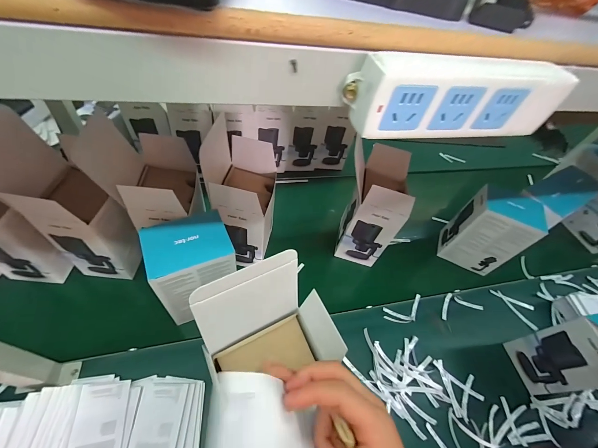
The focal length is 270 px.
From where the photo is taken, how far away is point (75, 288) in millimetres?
784

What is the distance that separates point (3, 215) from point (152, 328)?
0.580 metres

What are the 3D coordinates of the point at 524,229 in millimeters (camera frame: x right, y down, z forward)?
(595, 15, 703)

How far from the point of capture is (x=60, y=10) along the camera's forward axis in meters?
0.133

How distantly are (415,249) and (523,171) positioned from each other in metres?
0.750

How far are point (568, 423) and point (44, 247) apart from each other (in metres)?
1.227

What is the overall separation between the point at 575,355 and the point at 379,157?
22.90 inches

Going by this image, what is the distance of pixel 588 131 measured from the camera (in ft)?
3.997

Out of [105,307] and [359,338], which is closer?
[359,338]

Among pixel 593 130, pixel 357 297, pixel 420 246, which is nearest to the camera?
pixel 420 246

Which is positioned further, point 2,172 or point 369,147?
point 369,147

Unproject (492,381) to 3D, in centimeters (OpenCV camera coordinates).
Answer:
(45.3, 36.9, 62.4)

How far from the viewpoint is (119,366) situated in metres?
0.548

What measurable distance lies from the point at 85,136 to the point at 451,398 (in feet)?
2.931

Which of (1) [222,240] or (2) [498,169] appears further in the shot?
(2) [498,169]

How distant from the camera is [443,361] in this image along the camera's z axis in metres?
0.640

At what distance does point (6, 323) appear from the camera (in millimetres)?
684

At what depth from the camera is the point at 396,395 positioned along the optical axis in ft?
1.912

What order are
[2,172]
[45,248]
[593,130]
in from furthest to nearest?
[593,130]
[45,248]
[2,172]

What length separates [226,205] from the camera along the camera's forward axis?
0.546m

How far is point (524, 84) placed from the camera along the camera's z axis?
0.197 meters

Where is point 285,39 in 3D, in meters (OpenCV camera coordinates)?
(-0.008, -0.113, 0.163)

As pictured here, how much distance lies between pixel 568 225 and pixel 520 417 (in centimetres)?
82.9
